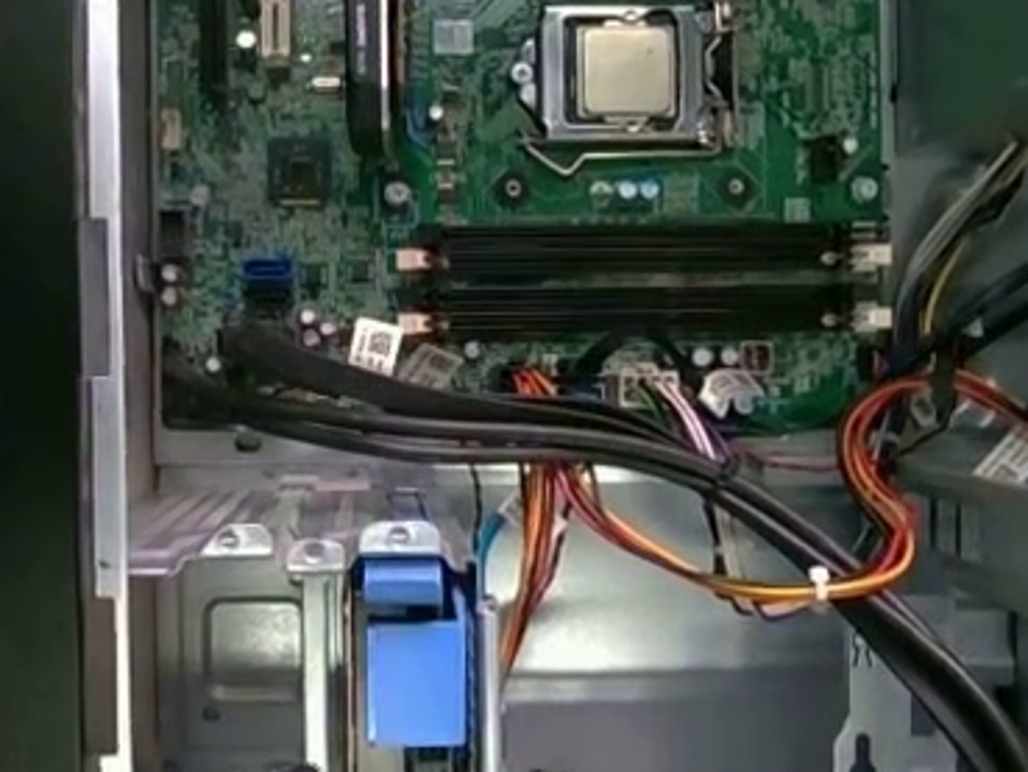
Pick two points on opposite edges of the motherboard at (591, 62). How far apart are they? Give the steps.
Real size: about 24.4 cm
Edges: (154, 62), (881, 62)
Size in the image = 881 - 154 = 727 px
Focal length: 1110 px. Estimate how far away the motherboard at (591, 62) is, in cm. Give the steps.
Depth = focal length * real size / size in the image = 1110 * 24.4 / 727 = 37.3 cm
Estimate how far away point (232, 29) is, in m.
0.363
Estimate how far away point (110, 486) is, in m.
0.220
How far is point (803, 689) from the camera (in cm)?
38.5
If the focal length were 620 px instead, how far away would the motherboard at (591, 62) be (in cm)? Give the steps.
Depth = focal length * real size / size in the image = 620 * 24.4 / 727 = 20.8 cm
